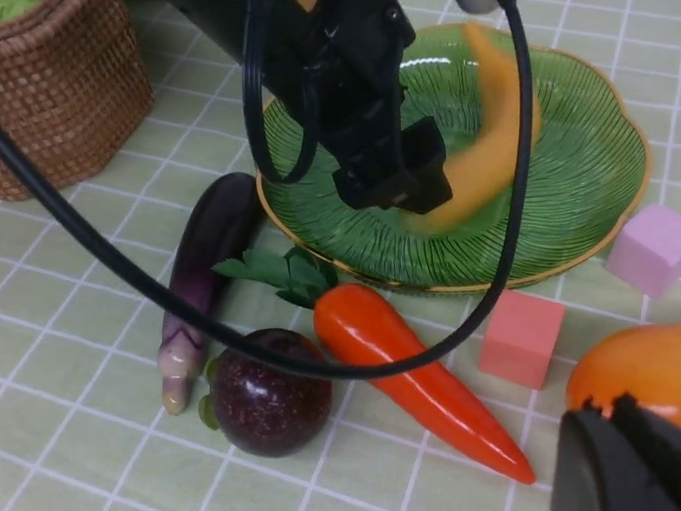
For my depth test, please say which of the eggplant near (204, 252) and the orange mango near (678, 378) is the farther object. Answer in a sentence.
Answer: Between the eggplant near (204, 252) and the orange mango near (678, 378), the one lying at greater depth is the eggplant.
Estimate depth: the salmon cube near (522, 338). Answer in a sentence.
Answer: Looking through the camera, the salmon cube near (522, 338) is about 15.7 inches away.
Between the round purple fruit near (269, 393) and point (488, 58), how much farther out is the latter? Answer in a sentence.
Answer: The front-to-back separation from the round purple fruit near (269, 393) back to point (488, 58) is 6.4 inches.
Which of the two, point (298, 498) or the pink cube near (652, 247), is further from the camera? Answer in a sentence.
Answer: Of the pair point (298, 498) and the pink cube near (652, 247), the one farther out is the pink cube near (652, 247).
